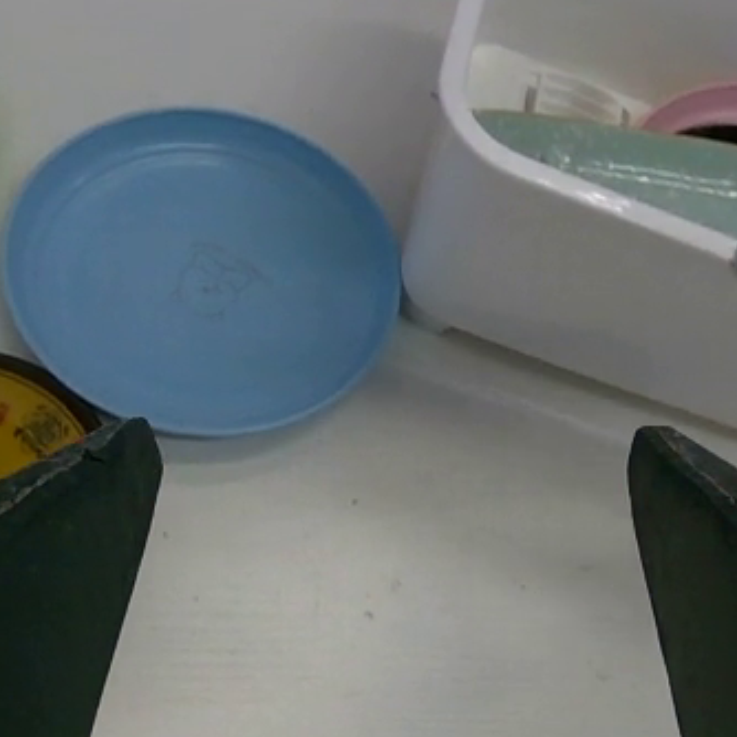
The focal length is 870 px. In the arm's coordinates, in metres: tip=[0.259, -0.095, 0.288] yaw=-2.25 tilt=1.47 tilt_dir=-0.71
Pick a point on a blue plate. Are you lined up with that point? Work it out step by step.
Blue plate: at (204, 270)
Spot straight below the gripper: (203, 716)
Gap right in the picture ≈ -0.032 m
Gap up in the picture ≈ 0.218 m
Picture right, in the arm's axes = (cos(yaw), sin(yaw)) = (cos(-2.25), sin(-2.25)) = (-0.628, -0.778)
Picture up, in the arm's axes = (-sin(yaw), cos(yaw)) = (0.778, -0.628)
Move = gap right · picture right + gap up · picture up = -0.032 · (-0.628, -0.778) + 0.218 · (0.778, -0.628) = (0.190, -0.112) m
Target = tip + move = (0.259, -0.095) + (0.190, -0.112) = (0.449, -0.207) m
Length of the move = √(0.190² + (-0.112)²) = 0.221 m
Lined up (within 0.02 m)? 0.221 ≥ 0.02, so no
